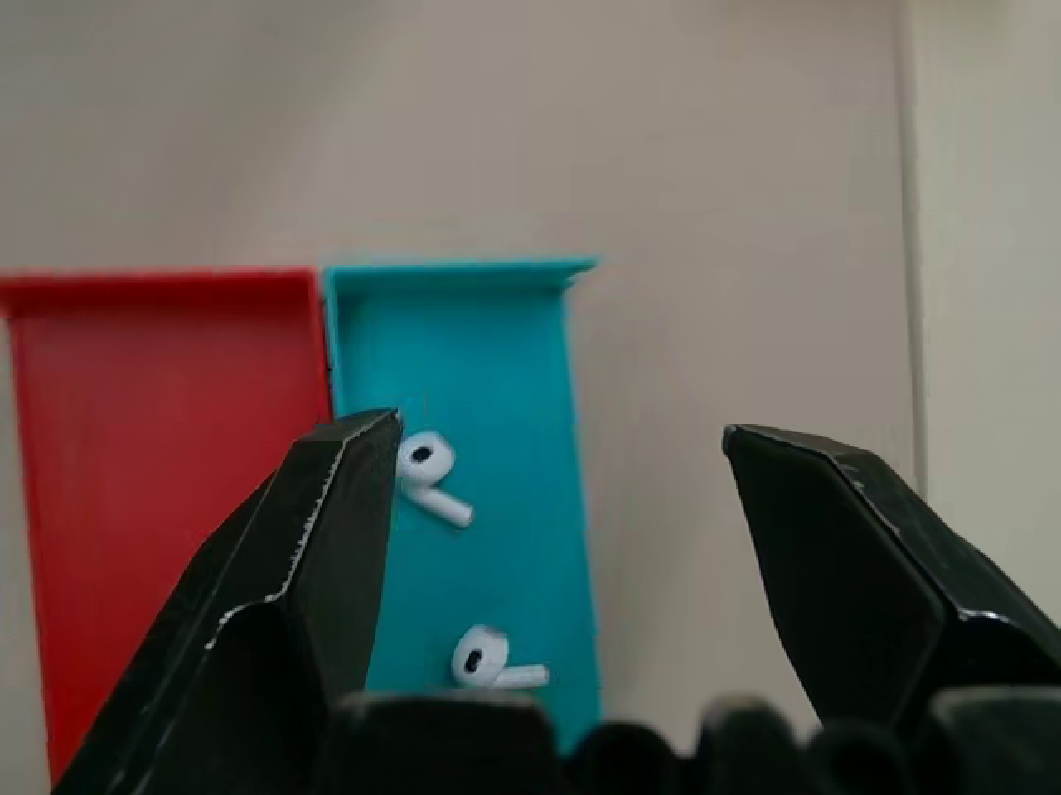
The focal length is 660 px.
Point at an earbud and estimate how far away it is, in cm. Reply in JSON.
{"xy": [425, 456], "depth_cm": 17.2}
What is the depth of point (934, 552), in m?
0.063
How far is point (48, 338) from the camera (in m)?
0.143
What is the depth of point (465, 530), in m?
0.176
